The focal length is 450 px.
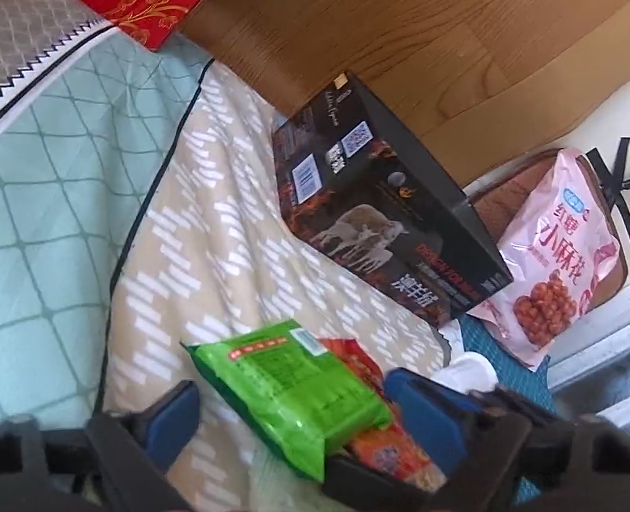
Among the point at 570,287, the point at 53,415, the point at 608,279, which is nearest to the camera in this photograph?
the point at 53,415

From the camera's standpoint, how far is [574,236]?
46.0 centimetres

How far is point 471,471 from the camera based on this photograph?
0.070 meters

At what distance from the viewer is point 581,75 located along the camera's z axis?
0.385 meters

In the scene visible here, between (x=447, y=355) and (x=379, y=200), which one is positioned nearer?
(x=379, y=200)

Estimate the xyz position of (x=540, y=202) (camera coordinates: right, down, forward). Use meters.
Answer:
(0.258, -0.065, 0.467)

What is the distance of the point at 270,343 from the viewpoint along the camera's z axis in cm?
17.2

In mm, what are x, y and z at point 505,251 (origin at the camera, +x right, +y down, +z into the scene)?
(212, -7, 470)

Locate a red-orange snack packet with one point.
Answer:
(392,449)

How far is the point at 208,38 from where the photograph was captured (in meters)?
0.369

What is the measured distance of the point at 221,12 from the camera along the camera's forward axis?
35.7 cm

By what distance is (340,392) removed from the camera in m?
0.168

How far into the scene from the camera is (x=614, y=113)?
0.438 m

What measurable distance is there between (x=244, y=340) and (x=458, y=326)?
0.310 meters

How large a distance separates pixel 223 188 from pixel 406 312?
18.8 centimetres

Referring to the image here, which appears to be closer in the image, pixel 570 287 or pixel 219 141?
pixel 219 141

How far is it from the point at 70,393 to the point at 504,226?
51.3cm

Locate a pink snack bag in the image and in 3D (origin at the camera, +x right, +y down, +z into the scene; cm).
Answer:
[548, 262], at (26.4, 0.5, 45.9)

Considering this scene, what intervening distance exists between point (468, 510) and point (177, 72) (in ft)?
1.002

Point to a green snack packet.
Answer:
(296, 401)
